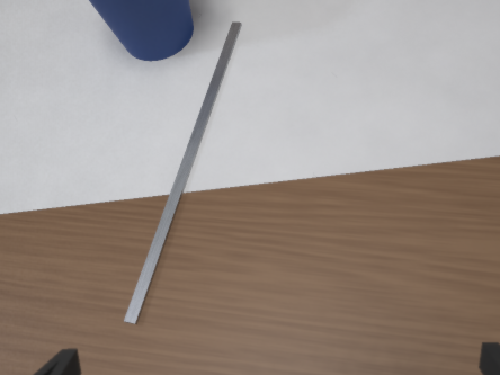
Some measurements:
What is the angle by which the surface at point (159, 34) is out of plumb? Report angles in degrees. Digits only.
8
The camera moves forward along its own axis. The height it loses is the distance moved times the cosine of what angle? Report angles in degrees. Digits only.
30
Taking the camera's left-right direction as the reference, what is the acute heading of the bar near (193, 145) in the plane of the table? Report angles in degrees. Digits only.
75
